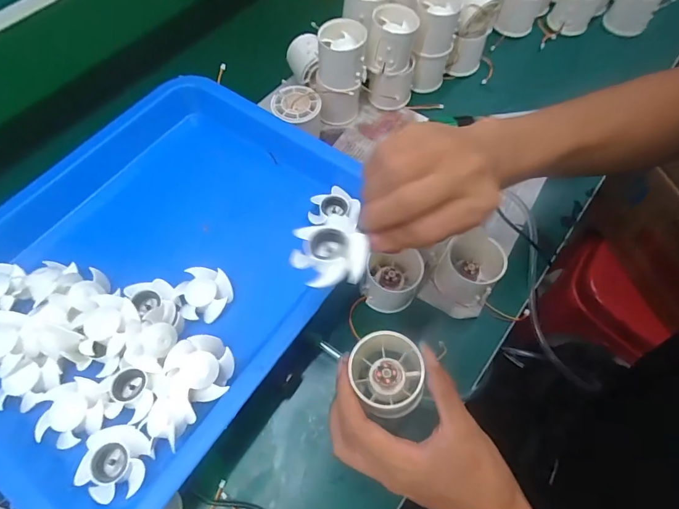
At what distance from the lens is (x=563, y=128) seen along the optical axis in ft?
0.982

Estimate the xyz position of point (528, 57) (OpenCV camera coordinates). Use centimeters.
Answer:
(26.4, -27.7, 56.8)

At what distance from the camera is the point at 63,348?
27.0cm

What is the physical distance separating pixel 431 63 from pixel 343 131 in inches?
5.48

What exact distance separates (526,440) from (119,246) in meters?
0.476

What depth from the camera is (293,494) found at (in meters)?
0.318

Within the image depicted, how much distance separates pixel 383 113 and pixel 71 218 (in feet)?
1.201

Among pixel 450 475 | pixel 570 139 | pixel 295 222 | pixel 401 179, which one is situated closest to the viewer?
pixel 401 179

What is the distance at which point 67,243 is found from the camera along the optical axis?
35.9cm

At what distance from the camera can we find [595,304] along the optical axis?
742 mm

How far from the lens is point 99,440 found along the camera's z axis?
260mm

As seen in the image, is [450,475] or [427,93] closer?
[450,475]

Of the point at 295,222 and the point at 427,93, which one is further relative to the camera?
the point at 427,93

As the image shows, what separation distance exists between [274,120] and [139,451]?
0.290 meters

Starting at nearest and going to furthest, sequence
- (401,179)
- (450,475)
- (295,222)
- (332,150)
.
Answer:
1. (401,179)
2. (450,475)
3. (332,150)
4. (295,222)

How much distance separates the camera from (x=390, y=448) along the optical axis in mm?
256

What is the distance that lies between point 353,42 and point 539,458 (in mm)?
489

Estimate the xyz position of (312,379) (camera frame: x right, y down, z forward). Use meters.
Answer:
(-0.025, 0.114, 0.364)

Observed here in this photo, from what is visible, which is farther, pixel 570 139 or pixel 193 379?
pixel 570 139

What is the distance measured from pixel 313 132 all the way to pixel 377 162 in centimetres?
29.0

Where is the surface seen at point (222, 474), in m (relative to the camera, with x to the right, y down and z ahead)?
(-0.096, 0.179, 0.322)

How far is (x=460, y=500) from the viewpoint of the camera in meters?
0.257

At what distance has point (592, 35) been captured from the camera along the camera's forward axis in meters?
0.596
